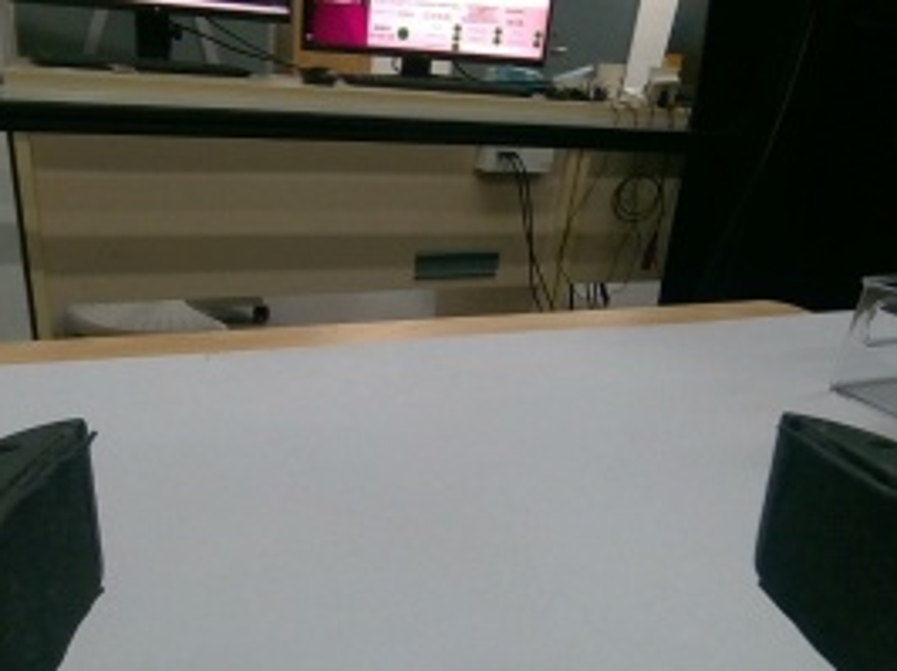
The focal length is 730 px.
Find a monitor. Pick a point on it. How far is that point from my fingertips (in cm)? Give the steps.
Where the fingertips would meet: at (415, 452), depth ~ 11.4 cm
Monitor: at (436, 42), depth ~ 179.9 cm
Ahead = object depth - fingertip depth = 179.9 - 11.4 = 168.5 cm
Right of the fingertips ~ 19.6 cm
Down from the fingertips ~ -90.2 cm
Total distance = sqrt(ahead**2 + right**2 + down**2) = sqrt(168.5**2 + 19.6**2 + (-90.2)**2) = 192.1 cm
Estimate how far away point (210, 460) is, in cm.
34.4
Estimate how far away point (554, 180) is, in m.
1.671
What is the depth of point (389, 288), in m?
1.665
